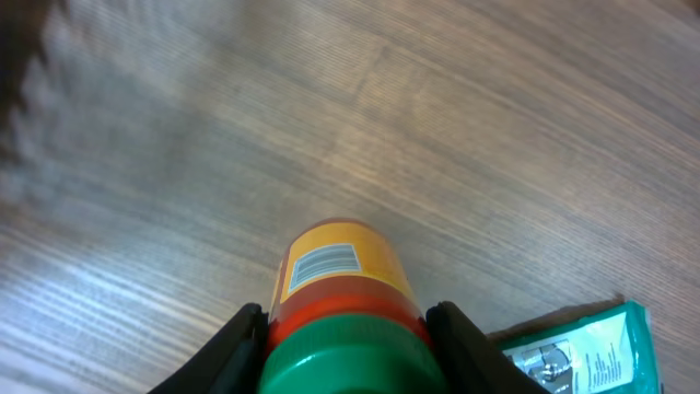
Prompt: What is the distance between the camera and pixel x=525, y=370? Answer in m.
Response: 0.280 m.

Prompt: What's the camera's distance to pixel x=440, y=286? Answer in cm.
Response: 28.2 cm.

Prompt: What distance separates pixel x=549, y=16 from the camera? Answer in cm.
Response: 25.6 cm.

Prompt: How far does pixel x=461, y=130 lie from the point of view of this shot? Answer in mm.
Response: 265 mm.

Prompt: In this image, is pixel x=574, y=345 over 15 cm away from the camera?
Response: Yes.

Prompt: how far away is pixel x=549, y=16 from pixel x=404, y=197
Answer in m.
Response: 0.169 m.

